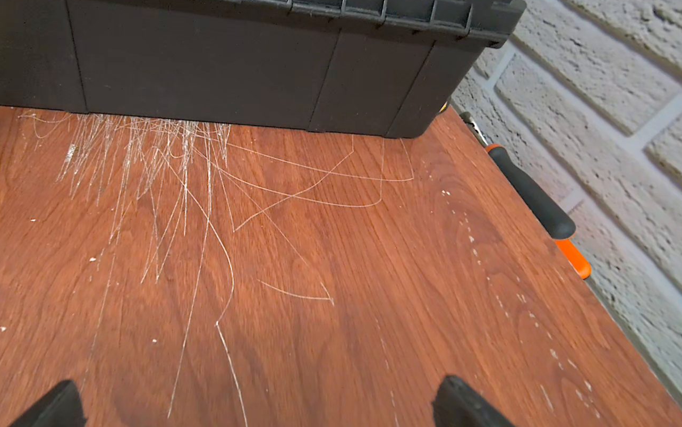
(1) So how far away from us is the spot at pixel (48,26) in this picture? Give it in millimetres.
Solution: 169 mm
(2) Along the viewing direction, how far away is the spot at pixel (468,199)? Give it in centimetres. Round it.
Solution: 30 cm
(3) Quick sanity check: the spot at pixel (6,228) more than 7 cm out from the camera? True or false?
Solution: true
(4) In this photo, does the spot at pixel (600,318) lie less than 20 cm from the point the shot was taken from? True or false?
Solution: false
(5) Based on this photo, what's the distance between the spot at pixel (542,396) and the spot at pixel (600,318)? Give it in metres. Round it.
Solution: 0.09 m
